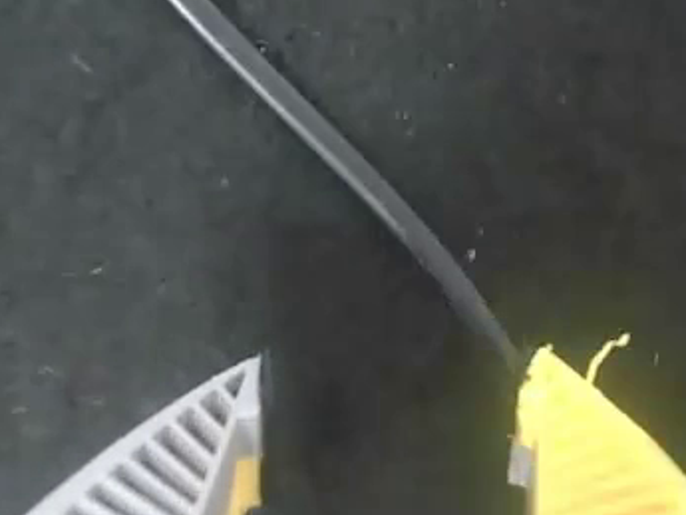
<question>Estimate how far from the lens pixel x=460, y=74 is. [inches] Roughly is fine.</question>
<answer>approx. 6 inches</answer>
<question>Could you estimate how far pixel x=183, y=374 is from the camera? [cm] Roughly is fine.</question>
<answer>approx. 14 centimeters</answer>
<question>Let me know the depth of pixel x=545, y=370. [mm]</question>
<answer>approx. 122 millimeters</answer>
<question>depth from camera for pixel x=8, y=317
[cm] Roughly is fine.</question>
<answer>approx. 14 centimeters</answer>
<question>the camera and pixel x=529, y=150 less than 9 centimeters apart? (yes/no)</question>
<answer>no</answer>
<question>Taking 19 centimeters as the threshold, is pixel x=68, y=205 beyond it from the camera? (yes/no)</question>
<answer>no</answer>
